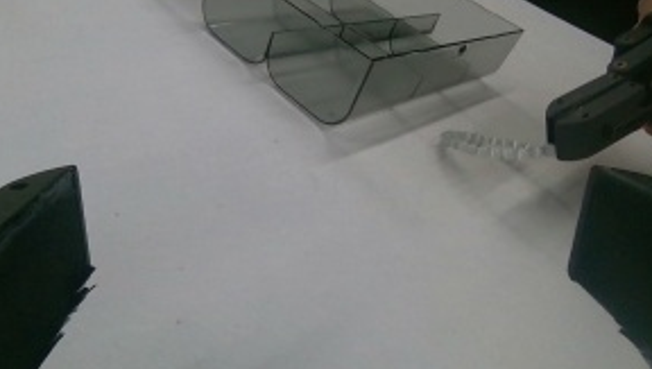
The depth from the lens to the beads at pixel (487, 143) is 29.5 cm.
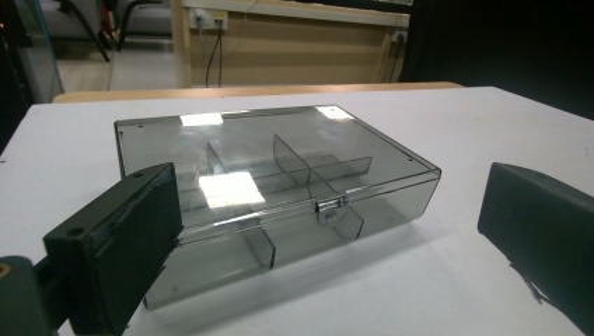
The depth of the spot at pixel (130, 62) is 273.2 cm.
